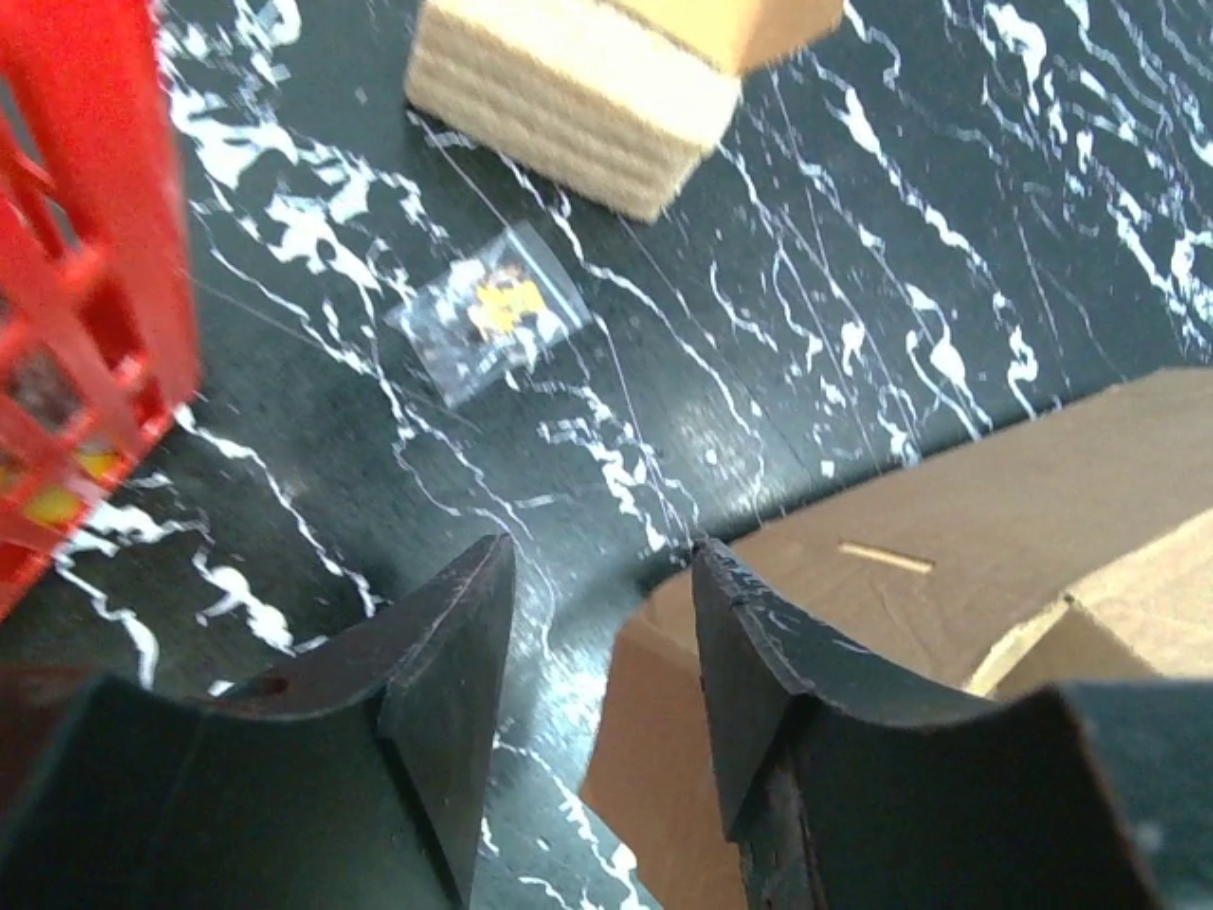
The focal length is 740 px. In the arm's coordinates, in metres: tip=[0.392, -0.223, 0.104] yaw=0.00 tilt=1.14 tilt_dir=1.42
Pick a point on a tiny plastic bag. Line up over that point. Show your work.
Tiny plastic bag: at (503, 304)
Going straight down, the gripper lands at: (509, 588)
Error right in the picture ≈ -0.009 m
Error up in the picture ≈ 0.090 m
Picture right, in the arm's axes = (cos(yaw), sin(yaw)) = (cos(0.00), sin(0.00)) = (1.000, 0.000)
Picture up, in the arm's axes = (-sin(yaw), cos(yaw)) = (0.000, 1.000)
Move = error right × picture right + error up × picture up = -0.009 × (1.000, 0.000) + 0.090 × (0.000, 1.000) = (-0.009, 0.090) m
New position = tip + move = (0.392, -0.223) + (-0.009, 0.090) = (0.383, -0.133) m
Distance to move = √((-0.009)² + 0.090²) = 0.090 m
Lined up to begin with (within 0.02 m)? 0.090 ≥ 0.02, so no
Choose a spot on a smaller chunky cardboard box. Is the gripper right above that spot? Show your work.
Smaller chunky cardboard box: at (1043, 554)
Going straight down, the gripper lands at: (509, 588)
Error right in the picture ≈ 0.100 m
Error up in the picture ≈ 0.003 m
Picture right, in the arm's axes = (cos(yaw), sin(yaw)) = (cos(0.00), sin(0.00)) = (1.000, 0.000)
Picture up, in the arm's axes = (-sin(yaw), cos(yaw)) = (0.000, 1.000)
Move = error right × picture right + error up × picture up = 0.100 × (1.000, 0.000) + 0.003 × (0.000, 1.000) = (0.100, 0.003) m
New position = tip + move = (0.392, -0.223) + (0.100, 0.003) = (0.492, -0.220) m
Distance to move = √(0.100² + 0.003²) = 0.100 m
Lined up (within 0.02 m)? 0.100 ≥ 0.02, so no
